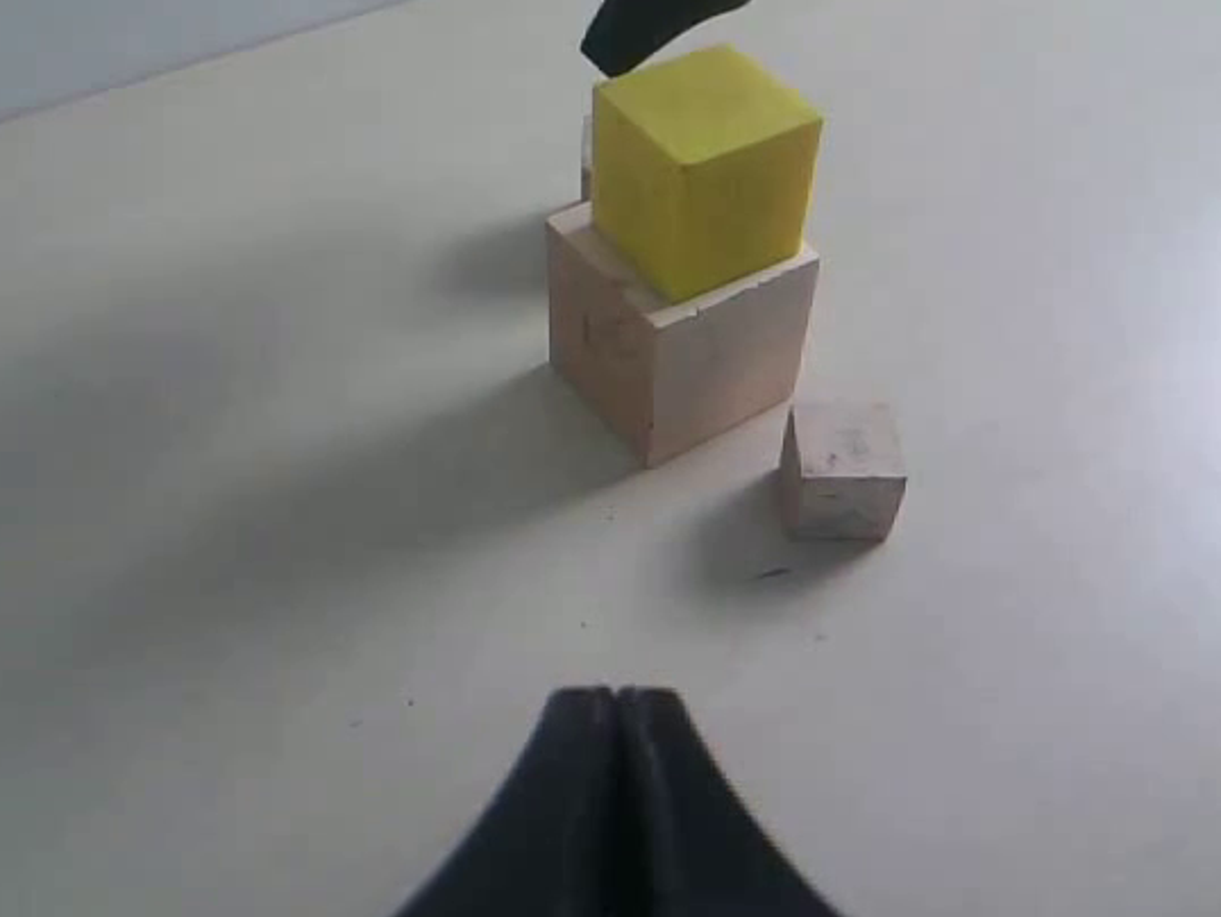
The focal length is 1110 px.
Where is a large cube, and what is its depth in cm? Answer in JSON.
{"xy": [670, 375], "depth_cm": 43.3}
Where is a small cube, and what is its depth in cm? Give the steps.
Location: (840, 468)
Edge pixels: (841, 538), (845, 404)
Apparent size = √((845 - 841)² + (538 - 404)²) = 134 px
True size ≈ 5.3 cm
Depth = focal length · true size / apparent size = 1110 · 5.3 / 134 = 43.9 cm
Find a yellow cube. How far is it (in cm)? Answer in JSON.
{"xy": [704, 148], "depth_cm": 37.8}
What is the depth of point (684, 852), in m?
0.083
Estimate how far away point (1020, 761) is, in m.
0.386
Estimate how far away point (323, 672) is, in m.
0.404
